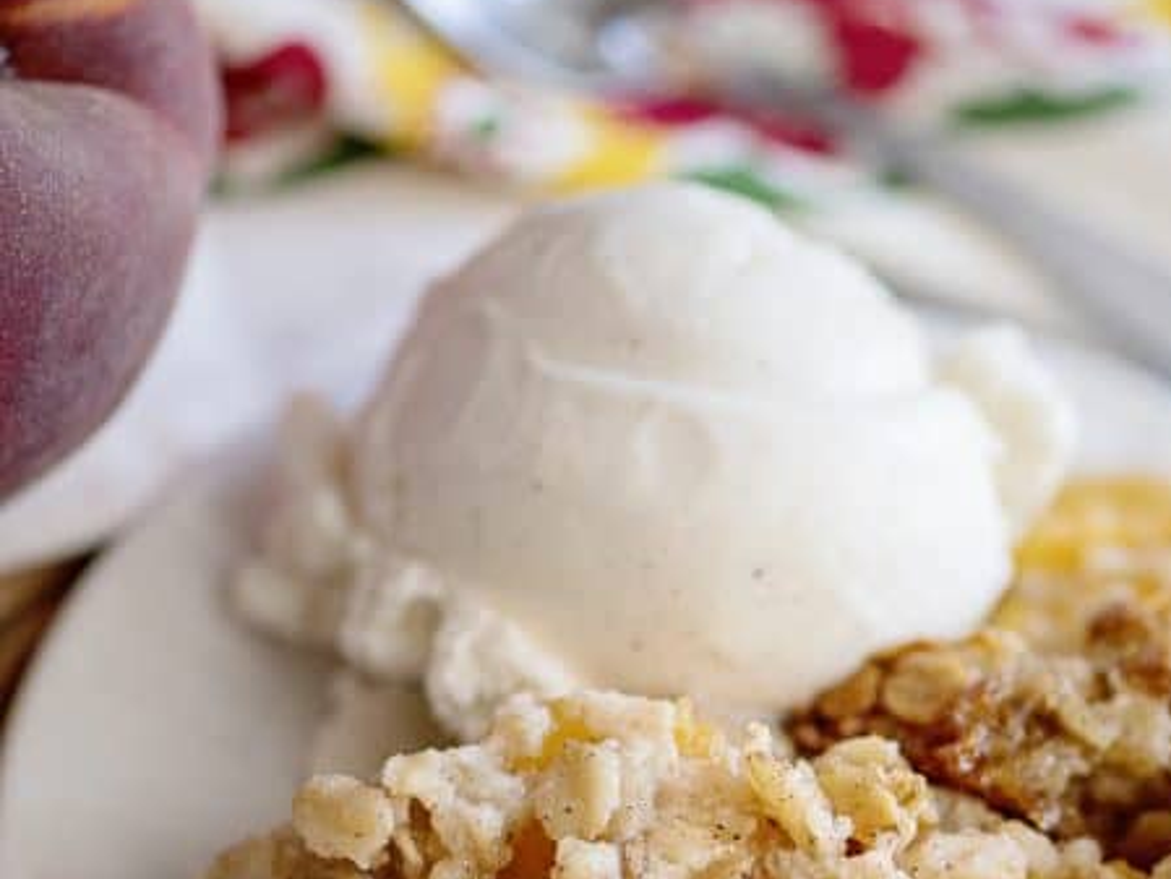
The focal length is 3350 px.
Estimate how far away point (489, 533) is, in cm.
30.8
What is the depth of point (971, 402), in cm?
32.3
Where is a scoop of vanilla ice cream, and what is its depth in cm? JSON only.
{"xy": [658, 473], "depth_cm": 30.5}
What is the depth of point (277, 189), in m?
0.38
